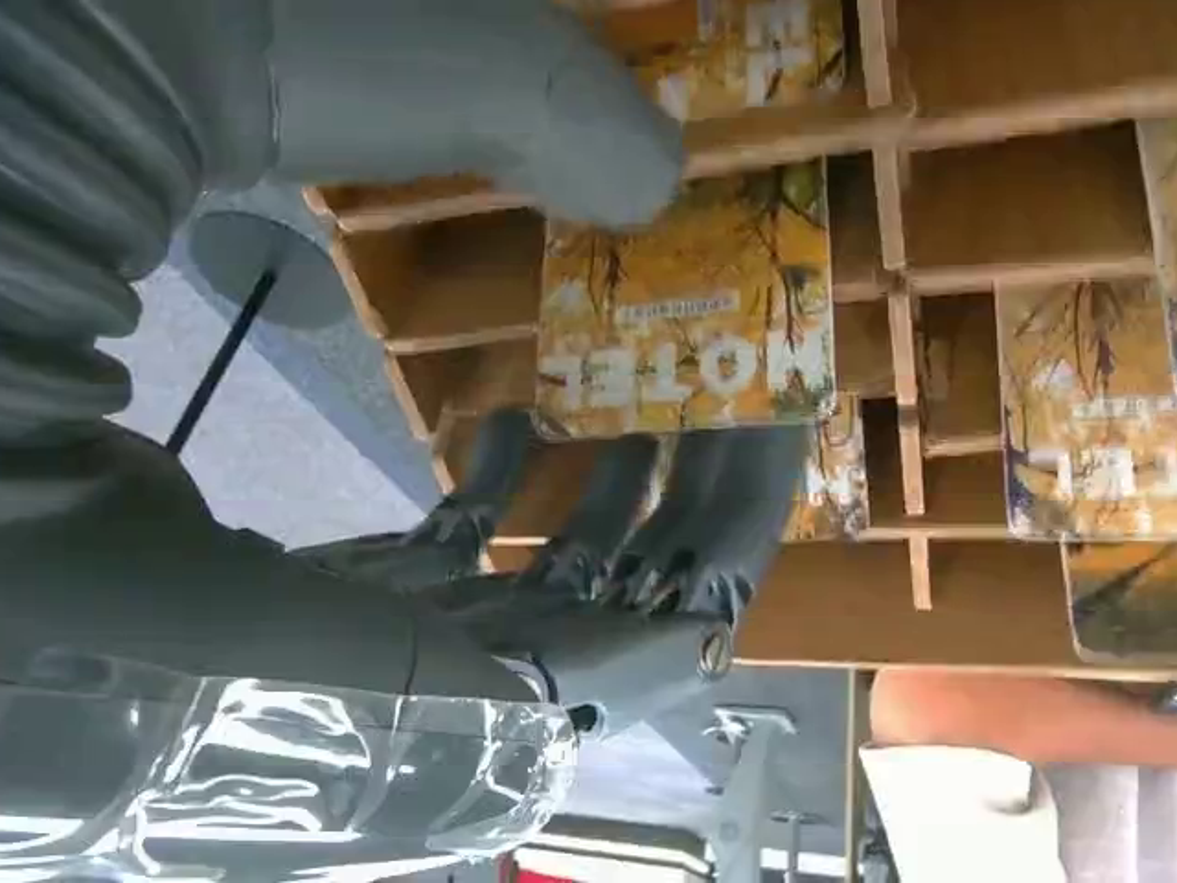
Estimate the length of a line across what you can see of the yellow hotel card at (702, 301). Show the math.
Actual size ≈ 5.3 cm
Opposite edges: (539, 314), (829, 292)
Apparent size = √((829 - 539)² + (314 - 292)²) = 291 px
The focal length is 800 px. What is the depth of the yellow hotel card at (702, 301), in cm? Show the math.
Distance = focal length × actual size / apparent size = 800 × 5.3 / 291 = 14.6 cm
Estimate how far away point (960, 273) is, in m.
0.127
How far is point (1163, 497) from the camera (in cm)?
12.8
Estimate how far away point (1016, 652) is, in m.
0.164
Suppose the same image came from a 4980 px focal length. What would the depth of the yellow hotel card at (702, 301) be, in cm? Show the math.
Distance = focal length × actual size / apparent size = 4980 × 5.3 / 291 = 90.7 cm
